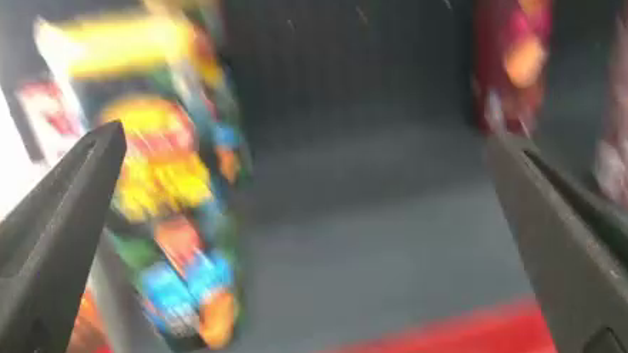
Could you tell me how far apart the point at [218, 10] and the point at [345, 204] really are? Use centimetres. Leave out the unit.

22.8

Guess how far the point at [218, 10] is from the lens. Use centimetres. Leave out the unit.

45.5

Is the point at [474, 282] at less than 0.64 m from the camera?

yes

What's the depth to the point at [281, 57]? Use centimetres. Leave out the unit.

49.6

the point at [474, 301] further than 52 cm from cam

no

